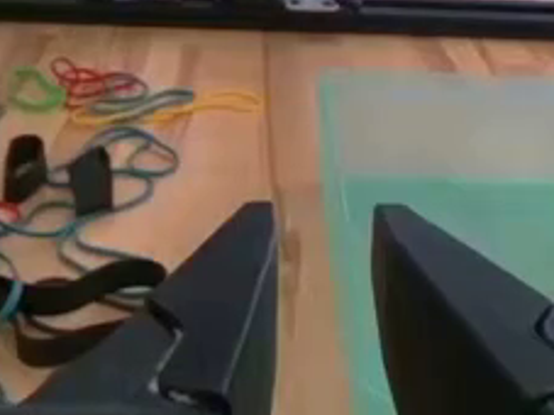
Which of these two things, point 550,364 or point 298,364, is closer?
point 550,364

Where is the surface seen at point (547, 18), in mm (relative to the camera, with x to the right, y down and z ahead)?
(264, -185, 762)

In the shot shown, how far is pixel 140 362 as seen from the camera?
0.07m

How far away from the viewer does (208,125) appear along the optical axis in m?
0.55

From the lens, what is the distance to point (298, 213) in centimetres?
45.5

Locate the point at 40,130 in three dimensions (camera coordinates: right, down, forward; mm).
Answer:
(-159, -52, 528)

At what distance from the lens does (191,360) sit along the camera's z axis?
0.07 meters

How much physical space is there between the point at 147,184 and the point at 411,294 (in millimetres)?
394

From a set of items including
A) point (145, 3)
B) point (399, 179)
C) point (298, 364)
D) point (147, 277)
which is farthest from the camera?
point (145, 3)

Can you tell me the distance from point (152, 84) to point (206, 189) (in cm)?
16.9

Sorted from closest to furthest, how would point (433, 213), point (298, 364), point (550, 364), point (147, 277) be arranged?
point (550, 364) → point (298, 364) → point (147, 277) → point (433, 213)

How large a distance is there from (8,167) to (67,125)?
0.09 metres

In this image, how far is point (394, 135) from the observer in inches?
20.13

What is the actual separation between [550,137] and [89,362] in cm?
47.1

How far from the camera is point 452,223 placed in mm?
452

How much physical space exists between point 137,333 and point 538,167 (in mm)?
464

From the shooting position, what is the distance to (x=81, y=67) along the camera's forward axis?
0.63 m

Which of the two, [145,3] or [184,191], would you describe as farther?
[145,3]

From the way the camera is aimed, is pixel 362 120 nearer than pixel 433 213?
No

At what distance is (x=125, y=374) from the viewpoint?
0.06m

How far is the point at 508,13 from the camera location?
0.76 meters

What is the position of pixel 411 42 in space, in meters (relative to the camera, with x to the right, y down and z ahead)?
(0.125, -0.154, 0.729)

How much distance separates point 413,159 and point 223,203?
13.1 centimetres
